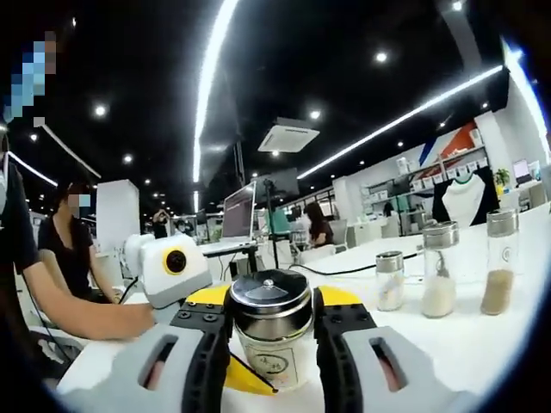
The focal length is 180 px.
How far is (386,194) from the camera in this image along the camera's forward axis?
14.950 ft

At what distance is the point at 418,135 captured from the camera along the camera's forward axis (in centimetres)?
362.6

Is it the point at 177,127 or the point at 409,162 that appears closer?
the point at 177,127

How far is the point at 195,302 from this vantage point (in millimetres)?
76

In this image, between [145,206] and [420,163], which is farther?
[145,206]

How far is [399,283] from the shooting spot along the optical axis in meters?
0.20

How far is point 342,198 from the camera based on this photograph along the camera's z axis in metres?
5.38

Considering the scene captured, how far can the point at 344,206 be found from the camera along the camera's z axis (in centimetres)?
530.5

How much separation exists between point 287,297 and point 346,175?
6202 mm

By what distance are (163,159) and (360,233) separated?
4.42 metres

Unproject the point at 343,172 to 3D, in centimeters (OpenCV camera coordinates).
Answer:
(229.9, -112.7, 561.3)

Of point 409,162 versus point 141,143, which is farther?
point 409,162

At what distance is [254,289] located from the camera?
10.1cm

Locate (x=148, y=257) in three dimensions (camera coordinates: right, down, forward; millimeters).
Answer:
(-112, 45, 129)

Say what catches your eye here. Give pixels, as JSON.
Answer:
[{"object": "black cable", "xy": [344, 272]}]

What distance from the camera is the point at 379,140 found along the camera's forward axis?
4152 millimetres

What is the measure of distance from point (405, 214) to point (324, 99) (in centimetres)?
345.2

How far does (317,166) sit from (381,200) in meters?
2.19
